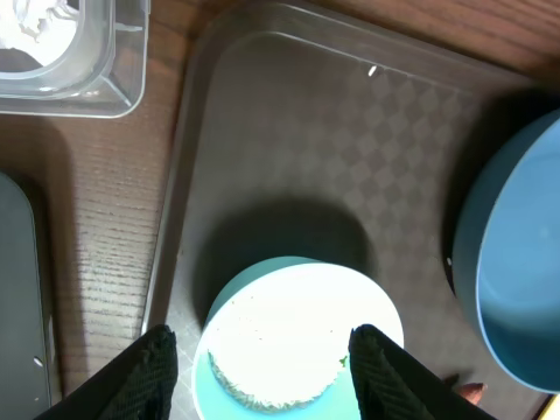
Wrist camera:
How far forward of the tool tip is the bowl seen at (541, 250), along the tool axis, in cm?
Roughly 17.5 cm
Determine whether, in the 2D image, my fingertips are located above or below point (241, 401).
Above
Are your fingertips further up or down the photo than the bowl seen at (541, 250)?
Down
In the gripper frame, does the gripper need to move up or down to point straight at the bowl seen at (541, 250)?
Down
